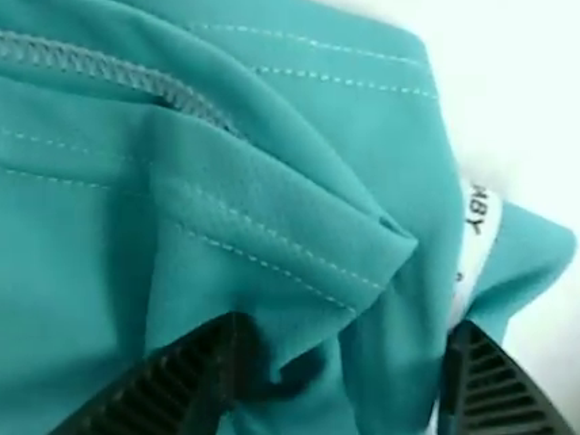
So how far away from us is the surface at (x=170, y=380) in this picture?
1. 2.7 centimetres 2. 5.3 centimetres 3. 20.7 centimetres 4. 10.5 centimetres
4. 10.5 centimetres
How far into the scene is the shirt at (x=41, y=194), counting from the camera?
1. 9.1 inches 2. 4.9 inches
2. 4.9 inches
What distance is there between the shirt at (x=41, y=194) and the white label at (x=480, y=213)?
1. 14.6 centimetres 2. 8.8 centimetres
2. 8.8 centimetres
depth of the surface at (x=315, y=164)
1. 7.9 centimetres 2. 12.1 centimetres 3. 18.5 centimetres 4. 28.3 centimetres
2. 12.1 centimetres
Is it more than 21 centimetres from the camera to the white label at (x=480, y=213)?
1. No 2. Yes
1. No
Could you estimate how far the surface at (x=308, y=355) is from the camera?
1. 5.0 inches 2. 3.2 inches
1. 5.0 inches
